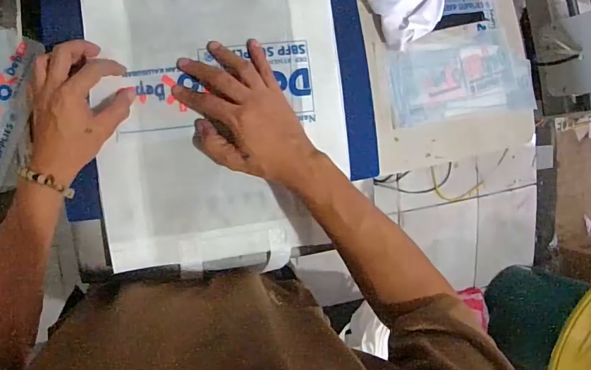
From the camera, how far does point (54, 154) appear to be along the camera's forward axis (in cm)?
36.5

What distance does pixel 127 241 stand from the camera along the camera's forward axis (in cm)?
46.1

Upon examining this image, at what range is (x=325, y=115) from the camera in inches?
19.94

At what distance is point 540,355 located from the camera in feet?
4.73

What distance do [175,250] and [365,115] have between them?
0.28 m

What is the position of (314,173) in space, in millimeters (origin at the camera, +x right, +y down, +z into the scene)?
(20, -12, 453)

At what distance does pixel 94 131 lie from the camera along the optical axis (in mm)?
390

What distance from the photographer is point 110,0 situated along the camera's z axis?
41.5cm

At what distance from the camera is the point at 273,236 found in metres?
0.51

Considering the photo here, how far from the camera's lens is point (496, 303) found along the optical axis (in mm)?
1655

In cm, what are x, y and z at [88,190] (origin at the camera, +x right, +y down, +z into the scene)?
(-23.2, 1.0, 45.3)

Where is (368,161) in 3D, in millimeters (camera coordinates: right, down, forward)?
(92, -27, 542)

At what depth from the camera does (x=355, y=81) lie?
0.52 meters
